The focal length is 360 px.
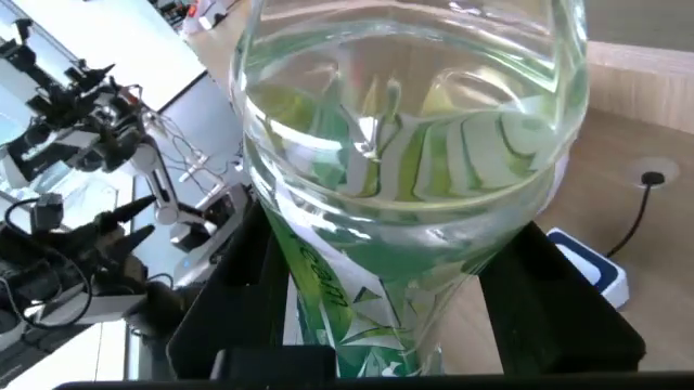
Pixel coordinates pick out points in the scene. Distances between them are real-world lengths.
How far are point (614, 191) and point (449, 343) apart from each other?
1.049 feet

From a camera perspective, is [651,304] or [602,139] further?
[602,139]

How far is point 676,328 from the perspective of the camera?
0.38 metres

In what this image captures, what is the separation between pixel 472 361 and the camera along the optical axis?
461mm

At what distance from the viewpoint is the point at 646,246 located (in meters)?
0.44

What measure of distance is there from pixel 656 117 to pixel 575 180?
133 mm

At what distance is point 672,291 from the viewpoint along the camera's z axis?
0.40 metres

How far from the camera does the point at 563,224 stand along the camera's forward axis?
511 millimetres

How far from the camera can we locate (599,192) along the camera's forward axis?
51.1 cm

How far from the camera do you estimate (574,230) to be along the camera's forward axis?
1.631 ft

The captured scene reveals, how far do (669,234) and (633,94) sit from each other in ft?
0.65

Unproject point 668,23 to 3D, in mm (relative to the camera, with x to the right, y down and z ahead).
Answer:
(281, -151, 307)

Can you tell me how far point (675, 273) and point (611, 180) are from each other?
15.4 cm

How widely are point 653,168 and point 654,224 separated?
0.09 metres

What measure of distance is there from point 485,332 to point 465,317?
0.03m

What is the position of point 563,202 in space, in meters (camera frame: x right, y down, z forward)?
(0.327, 0.010, 0.531)

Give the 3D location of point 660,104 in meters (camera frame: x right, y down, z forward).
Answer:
(0.424, -0.123, 0.474)

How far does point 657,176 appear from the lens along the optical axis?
0.48 meters

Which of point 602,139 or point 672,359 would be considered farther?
point 602,139

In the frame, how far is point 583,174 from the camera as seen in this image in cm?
53.9
